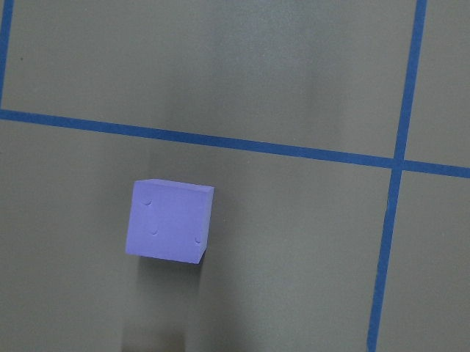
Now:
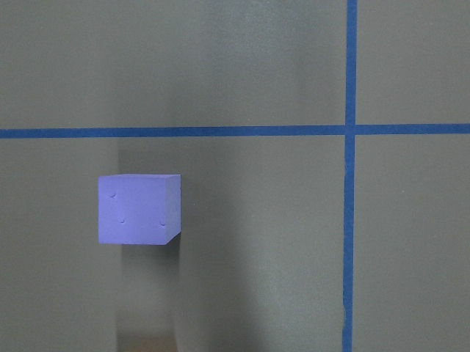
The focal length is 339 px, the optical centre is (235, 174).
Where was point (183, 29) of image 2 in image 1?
[238, 34]
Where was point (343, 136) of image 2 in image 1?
[390, 170]
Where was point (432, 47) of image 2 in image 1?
out of view
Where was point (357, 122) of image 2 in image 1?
[406, 158]
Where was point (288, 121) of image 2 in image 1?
[335, 146]
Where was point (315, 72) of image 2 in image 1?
[370, 99]
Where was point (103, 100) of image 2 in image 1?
[141, 96]
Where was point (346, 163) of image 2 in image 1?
[389, 198]
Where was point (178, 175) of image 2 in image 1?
[212, 188]
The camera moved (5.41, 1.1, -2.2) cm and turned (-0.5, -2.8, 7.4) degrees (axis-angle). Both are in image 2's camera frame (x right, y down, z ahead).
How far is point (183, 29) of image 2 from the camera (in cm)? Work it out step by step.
Same point in image 1: (238, 34)
Lens distortion: small
Without the rotation = (238, 34) rotated by (0.5, 2.8, -7.4) degrees = (236, 30)
Parallax in x = 236 − 183 = 53 px
Pixels from centre = 236 − 235 = 1 px
Depth = (focal length × move right − pixels from centre × move ahead) / parallax = (339 × 5.41 − 1 × (-2.2)) / 53 = (1833.99 − (-2.2)) / 53 = 1836.19 / 53 = 34.6 cm
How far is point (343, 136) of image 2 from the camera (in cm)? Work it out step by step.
Same point in image 1: (390, 170)
Lens distortion: small
Without the rotation = (390, 170) rotated by (0.5, 2.8, -7.4) degrees = (408, 145)
Parallax in x = 408 − 343 = 65 px
Pixels from centre = 408 − 235 = 173 px
Depth = (focal length × move right − pixels from centre × move ahead) / parallax = (339 × 5.41 − 173 × (-2.2)) / 65 = (1833.99 − (-380.6)) / 65 = 2214.59 / 65 = 34.1 cm
